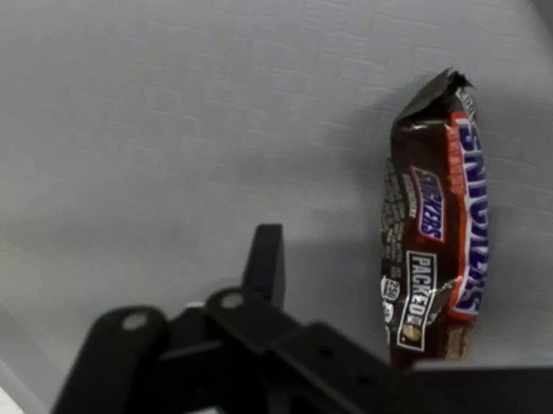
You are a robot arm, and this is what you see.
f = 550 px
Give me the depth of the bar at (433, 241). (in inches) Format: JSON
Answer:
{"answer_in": 7.4}
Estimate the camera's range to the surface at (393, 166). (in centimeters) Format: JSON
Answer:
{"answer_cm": 17.6}
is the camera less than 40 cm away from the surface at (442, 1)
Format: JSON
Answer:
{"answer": true}
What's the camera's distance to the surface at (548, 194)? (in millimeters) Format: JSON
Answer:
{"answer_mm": 189}
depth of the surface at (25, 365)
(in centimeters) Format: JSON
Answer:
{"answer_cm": 28.3}
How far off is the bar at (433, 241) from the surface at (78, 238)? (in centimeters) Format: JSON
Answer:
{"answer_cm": 15.6}
